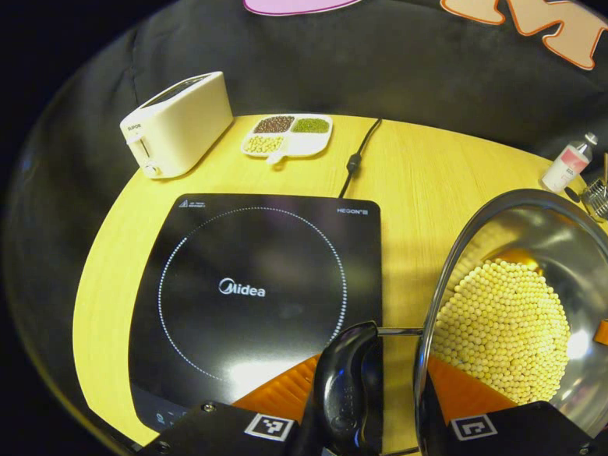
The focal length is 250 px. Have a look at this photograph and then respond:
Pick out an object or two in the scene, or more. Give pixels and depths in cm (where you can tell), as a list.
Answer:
- black induction cooktop [249, 288]: 22.8 cm
- cream toaster [174, 123]
- steel pot [580, 244]: 11.2 cm

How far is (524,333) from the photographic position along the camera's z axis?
0.122 metres

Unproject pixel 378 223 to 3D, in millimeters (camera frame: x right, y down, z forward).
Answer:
(80, -6, 260)

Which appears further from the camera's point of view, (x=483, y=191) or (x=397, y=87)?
(x=397, y=87)

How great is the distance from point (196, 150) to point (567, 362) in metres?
0.603

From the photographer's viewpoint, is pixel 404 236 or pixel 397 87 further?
pixel 397 87

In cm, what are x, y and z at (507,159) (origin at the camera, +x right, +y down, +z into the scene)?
(42.0, -19.1, 39.0)

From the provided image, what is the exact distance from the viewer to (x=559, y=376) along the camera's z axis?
0.088 meters

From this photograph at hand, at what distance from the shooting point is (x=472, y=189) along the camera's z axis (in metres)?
0.341

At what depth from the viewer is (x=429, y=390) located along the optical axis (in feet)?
0.243

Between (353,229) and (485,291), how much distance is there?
0.148 meters

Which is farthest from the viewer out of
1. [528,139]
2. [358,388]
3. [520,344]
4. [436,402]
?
[528,139]

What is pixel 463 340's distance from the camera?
0.130m

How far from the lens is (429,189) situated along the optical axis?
0.345 metres

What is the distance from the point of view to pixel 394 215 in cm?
32.1

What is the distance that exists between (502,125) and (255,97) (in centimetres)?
53.9

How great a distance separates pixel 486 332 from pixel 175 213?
1.189ft

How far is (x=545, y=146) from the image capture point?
14.04 inches
